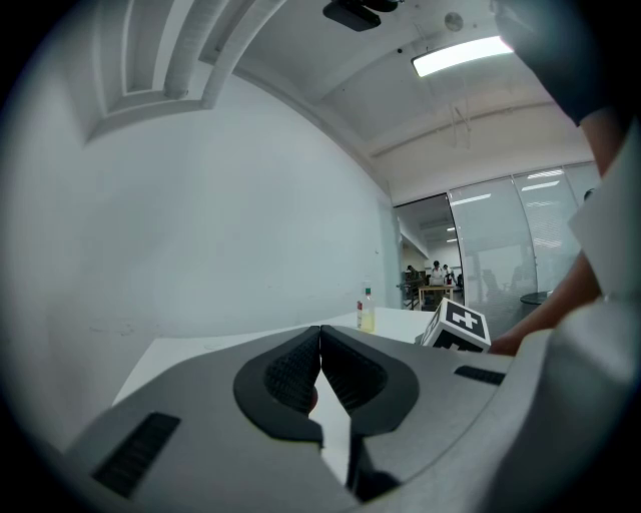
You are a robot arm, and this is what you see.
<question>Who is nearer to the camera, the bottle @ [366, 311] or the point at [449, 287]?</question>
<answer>the bottle @ [366, 311]</answer>
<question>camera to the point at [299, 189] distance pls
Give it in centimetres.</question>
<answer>90.9 centimetres</answer>
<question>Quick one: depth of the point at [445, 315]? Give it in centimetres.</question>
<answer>13.1 centimetres</answer>
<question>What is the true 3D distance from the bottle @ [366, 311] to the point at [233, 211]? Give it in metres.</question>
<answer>0.692 metres</answer>
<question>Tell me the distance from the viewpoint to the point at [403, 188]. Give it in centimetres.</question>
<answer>222.2 centimetres</answer>
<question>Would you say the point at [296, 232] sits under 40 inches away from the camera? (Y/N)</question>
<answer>Y</answer>
